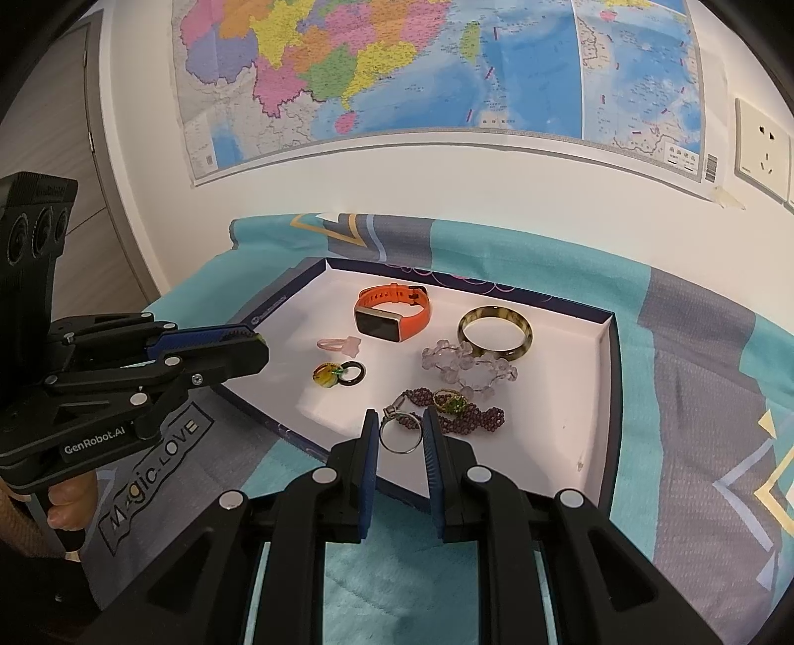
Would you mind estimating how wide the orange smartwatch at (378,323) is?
6.3 centimeters

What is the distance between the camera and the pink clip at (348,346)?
24.5 centimeters

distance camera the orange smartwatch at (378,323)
24.5 centimeters

